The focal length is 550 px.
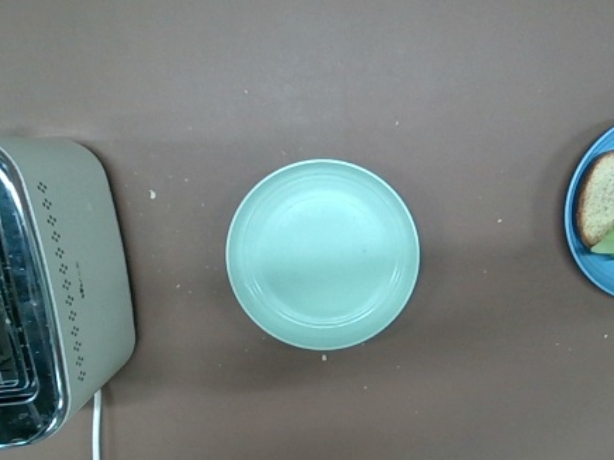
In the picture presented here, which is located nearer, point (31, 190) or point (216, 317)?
point (31, 190)

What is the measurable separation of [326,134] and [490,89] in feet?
0.568

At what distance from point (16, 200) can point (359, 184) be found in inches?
12.13

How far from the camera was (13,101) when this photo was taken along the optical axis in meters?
0.581

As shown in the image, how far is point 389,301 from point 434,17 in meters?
0.289

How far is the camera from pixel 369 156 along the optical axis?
572 mm

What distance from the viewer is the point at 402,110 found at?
0.565m

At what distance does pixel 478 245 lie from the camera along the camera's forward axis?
1.898 ft

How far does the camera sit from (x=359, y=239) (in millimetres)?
574

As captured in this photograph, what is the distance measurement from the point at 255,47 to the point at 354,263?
0.241 metres

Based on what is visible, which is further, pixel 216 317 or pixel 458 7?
pixel 216 317

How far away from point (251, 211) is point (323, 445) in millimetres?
282

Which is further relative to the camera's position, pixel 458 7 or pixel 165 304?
pixel 165 304

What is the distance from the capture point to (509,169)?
568mm

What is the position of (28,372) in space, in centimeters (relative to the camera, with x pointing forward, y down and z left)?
(42.6, 11.2, 21.8)

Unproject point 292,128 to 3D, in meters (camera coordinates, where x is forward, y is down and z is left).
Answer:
(0.572, -0.103, 0.015)

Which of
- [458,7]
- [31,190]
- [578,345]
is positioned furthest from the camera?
[578,345]

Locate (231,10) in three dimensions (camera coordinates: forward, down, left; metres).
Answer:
(0.560, -0.216, 0.074)

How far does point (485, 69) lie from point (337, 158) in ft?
0.567

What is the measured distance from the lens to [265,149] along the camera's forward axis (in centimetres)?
57.6

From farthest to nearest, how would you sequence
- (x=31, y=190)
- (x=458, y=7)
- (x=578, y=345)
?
(x=578, y=345), (x=458, y=7), (x=31, y=190)

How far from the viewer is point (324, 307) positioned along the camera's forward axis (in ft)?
1.922

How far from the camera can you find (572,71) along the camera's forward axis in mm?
553
